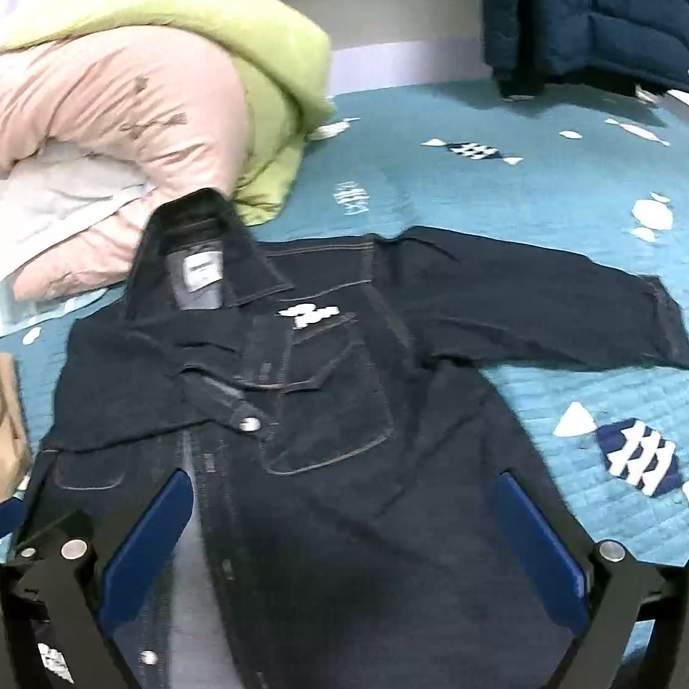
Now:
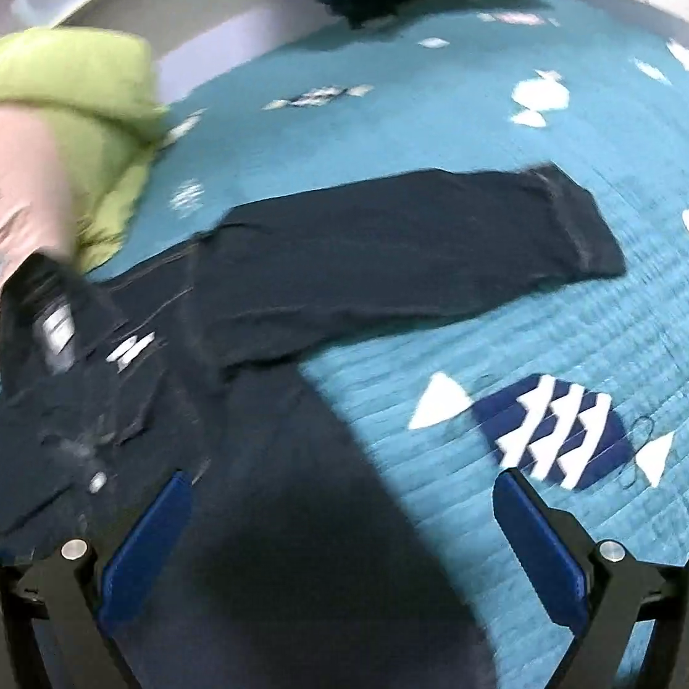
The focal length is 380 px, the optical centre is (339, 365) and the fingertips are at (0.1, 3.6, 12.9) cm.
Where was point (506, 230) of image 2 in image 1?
[627, 317]
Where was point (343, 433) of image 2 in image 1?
[519, 427]
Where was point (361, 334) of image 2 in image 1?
[523, 361]
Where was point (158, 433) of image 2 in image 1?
[332, 396]
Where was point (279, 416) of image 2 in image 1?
[471, 405]
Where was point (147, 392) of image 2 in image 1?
[329, 357]
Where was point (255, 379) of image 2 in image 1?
[456, 373]
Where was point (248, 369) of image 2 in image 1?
[450, 363]
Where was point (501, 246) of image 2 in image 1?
[622, 327]
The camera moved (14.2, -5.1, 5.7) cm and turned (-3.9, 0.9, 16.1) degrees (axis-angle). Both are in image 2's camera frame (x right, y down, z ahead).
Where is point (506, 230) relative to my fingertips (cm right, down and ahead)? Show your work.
Same point in image 1: (627, 317)
Lens distortion: too large to triangulate
Depth by eye ≈ 24.9 cm
Right of the camera ≈ 12.4 cm
Down from the camera ≈ -10.0 cm
Offset = (right, down, depth) − fingertips = (12.4, -10.0, 24.9) − (0.1, 3.6, 12.9) = (12.3, -13.6, 12.0) cm
Between the fingers? no
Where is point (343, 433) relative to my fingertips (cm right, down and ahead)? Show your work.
Same point in image 1: (519, 427)
Lens distortion: too large to triangulate
Depth by eye ≈ 22.5 cm
Right of the camera = (x − centre x) × depth / focal length = (343 − 339) × 22.5 / 380 = 0.2 cm
Down from the camera = (y − centre y) × depth / focal length = (433 − 365) × 22.5 / 380 = 4.0 cm
Offset = (right, down, depth) − fingertips = (0.2, 4.0, 22.5) − (0.1, 3.6, 12.9) = (0.1, 0.4, 9.6) cm
Between the fingers? no
